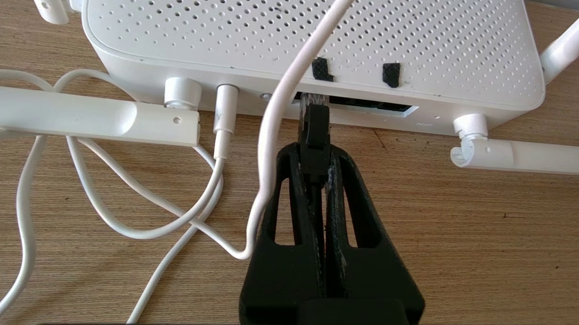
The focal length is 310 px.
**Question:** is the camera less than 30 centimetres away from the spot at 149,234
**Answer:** yes

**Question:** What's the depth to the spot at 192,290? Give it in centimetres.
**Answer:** 14.6 centimetres

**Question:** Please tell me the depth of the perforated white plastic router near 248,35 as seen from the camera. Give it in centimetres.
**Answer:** 14.4 centimetres

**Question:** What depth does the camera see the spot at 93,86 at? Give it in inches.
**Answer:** 6.4 inches

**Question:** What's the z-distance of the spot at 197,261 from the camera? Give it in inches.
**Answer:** 5.9 inches

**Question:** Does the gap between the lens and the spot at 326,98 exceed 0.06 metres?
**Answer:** yes

